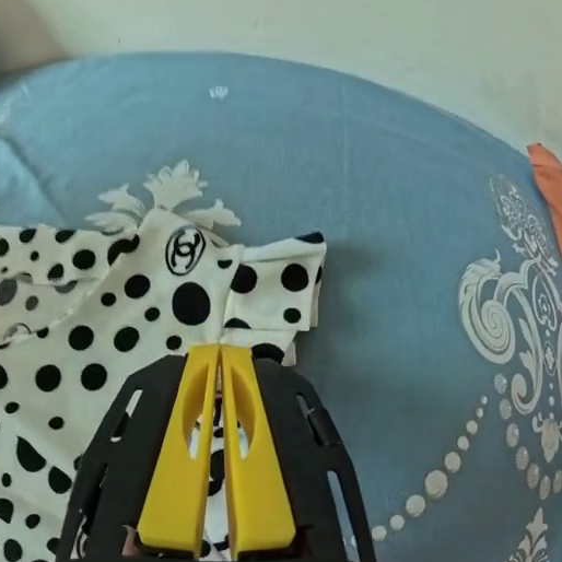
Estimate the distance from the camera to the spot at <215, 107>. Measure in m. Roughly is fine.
0.33m

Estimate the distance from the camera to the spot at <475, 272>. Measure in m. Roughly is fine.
0.27m

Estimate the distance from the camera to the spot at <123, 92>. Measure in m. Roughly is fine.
0.35m

